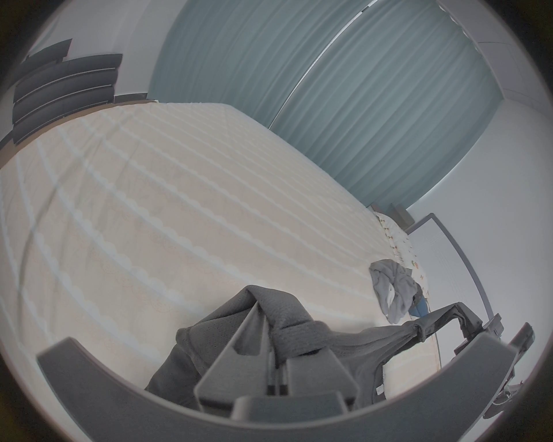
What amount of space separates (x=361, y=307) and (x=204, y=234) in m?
0.424

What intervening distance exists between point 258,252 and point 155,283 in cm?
17.6

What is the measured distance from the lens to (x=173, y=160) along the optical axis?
291 millimetres

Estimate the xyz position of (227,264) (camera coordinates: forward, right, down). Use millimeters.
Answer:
(228, -76, 69)

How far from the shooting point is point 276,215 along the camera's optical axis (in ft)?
1.245

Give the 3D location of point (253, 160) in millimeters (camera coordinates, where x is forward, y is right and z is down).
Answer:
(510, -78, -218)

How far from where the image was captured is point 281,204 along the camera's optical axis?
42.2 centimetres

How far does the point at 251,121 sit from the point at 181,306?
1055 mm

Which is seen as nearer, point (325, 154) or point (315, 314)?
point (315, 314)

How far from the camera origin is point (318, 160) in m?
1.321

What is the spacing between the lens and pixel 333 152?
49.09 inches

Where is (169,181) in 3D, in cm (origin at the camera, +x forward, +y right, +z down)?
(25.4, -21.1, -7.9)

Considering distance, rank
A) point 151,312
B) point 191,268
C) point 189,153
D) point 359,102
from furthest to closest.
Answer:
1. point 359,102
2. point 189,153
3. point 191,268
4. point 151,312

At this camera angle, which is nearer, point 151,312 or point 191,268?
point 151,312

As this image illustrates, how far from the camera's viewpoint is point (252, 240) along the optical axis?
0.937 ft

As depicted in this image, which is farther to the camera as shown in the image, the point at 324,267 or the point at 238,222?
the point at 324,267

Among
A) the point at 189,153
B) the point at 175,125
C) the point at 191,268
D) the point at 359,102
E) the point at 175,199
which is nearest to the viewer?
the point at 191,268

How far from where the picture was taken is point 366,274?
460 mm

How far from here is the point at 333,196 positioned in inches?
29.89

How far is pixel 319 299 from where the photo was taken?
0.926ft

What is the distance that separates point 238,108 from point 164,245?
4.806 ft

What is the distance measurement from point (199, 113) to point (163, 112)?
0.613 ft

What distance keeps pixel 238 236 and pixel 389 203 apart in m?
1.818
